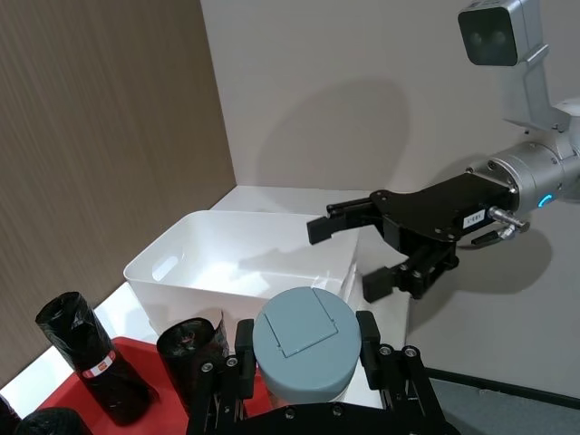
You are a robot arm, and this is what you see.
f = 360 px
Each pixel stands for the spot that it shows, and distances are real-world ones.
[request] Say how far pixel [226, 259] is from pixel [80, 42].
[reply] Approx. 41.3 centimetres
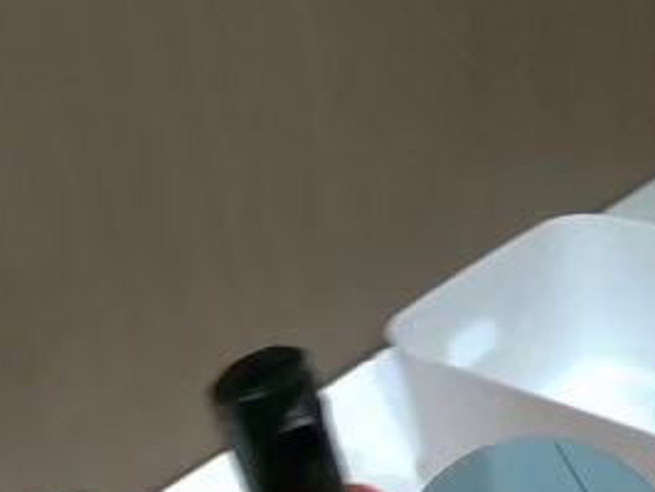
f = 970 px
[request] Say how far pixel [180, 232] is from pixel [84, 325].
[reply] Approx. 7.5 centimetres
